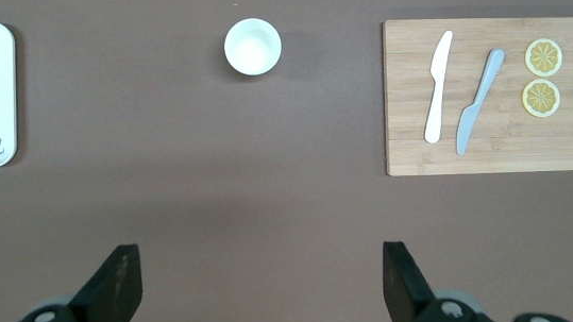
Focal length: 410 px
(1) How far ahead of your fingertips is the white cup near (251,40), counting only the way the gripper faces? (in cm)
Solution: 42.8
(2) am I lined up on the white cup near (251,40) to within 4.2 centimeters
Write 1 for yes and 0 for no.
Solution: 0
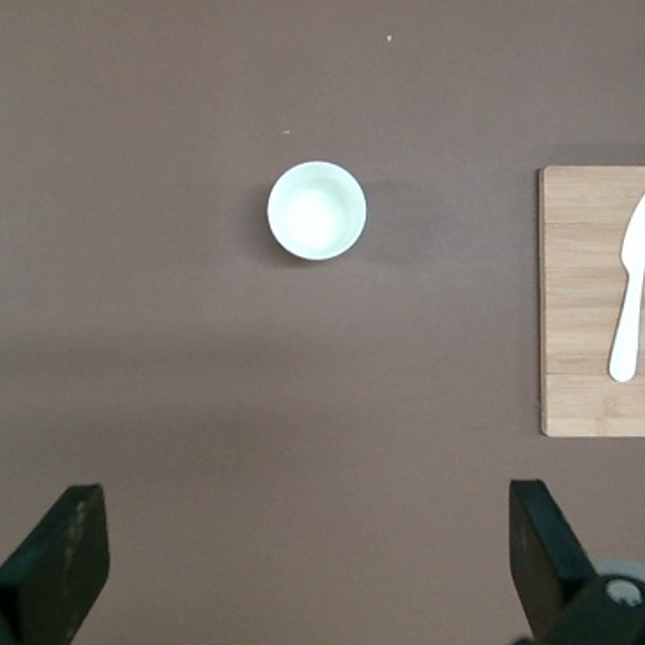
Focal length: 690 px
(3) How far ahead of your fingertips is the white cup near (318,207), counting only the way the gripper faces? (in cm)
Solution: 40.0
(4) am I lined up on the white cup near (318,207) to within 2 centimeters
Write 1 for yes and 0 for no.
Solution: 0
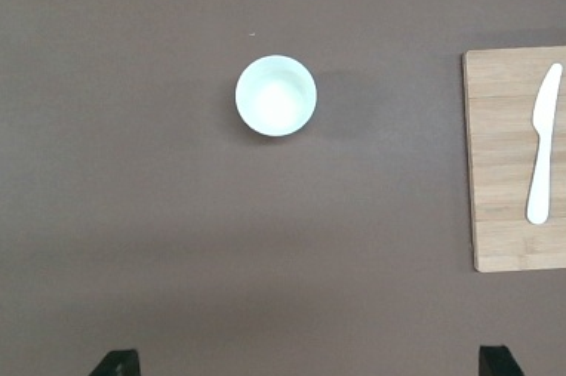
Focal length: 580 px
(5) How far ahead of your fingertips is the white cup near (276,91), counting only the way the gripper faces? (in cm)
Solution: 41.3
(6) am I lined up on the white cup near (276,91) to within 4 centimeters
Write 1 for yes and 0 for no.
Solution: 0
